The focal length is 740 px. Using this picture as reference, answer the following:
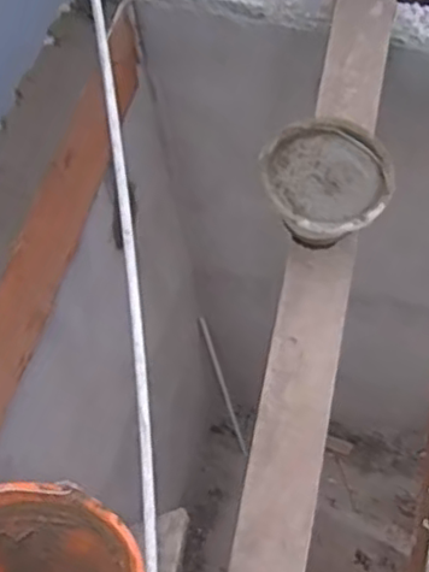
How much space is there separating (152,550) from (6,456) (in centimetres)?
89.2

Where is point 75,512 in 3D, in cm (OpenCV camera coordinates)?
(-15.4, 25.2, 82.0)

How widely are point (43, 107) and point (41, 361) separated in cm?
75.2

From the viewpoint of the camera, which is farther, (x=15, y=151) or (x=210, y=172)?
(x=210, y=172)

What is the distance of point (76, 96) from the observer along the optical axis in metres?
1.694

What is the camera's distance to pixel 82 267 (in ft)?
7.153

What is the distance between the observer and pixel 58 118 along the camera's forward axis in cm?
169.3

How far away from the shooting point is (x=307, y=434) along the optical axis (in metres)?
1.333

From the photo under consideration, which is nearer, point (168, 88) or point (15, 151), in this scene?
point (15, 151)

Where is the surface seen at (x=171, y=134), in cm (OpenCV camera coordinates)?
(-12.4, -45.0, 231.0)

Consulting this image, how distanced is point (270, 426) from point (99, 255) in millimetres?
1019

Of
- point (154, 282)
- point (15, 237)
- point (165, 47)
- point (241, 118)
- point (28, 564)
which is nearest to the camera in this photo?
point (28, 564)

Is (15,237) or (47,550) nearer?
(47,550)

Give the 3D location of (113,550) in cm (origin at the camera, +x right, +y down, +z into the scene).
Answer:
(-10.9, 28.7, 79.1)

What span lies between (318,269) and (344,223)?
0.455 ft

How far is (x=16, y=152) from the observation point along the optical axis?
1.681 m

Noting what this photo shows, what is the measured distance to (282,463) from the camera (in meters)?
1.319

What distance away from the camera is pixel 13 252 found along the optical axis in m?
1.620

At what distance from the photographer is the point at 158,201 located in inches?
94.70

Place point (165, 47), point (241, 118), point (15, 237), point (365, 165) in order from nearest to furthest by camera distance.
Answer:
point (365, 165) → point (15, 237) → point (165, 47) → point (241, 118)

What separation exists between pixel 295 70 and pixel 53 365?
43.88 inches

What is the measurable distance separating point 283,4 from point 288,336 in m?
0.877

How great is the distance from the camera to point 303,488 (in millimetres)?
1309
